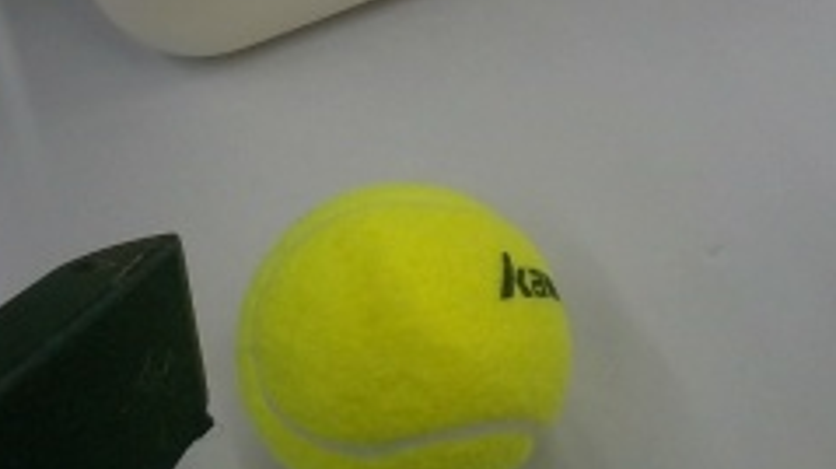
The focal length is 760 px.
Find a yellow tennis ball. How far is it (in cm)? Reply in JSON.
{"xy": [404, 344], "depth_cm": 12.6}
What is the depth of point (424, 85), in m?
0.24
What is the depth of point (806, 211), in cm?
21.6
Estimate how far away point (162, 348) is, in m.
0.08
